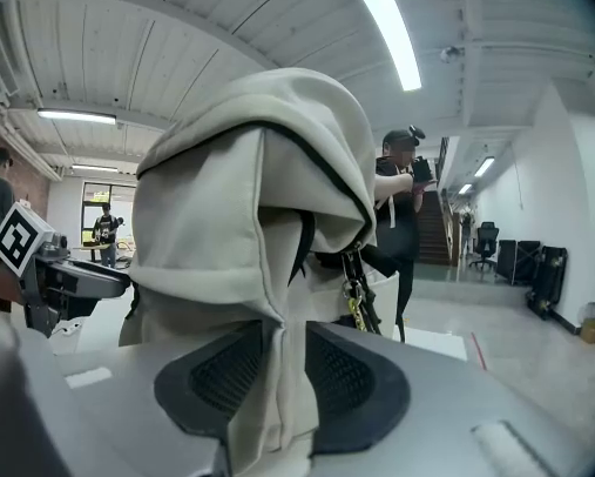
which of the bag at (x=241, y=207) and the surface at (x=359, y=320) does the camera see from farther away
the surface at (x=359, y=320)
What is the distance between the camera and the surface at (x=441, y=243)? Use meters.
3.131 m
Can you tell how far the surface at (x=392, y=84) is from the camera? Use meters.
1.708 m
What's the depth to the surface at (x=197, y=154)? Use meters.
0.125 m
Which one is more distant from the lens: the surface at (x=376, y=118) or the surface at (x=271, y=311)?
the surface at (x=376, y=118)
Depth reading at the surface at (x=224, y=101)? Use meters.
0.112 m
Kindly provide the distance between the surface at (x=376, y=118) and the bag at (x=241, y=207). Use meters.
3.413 m
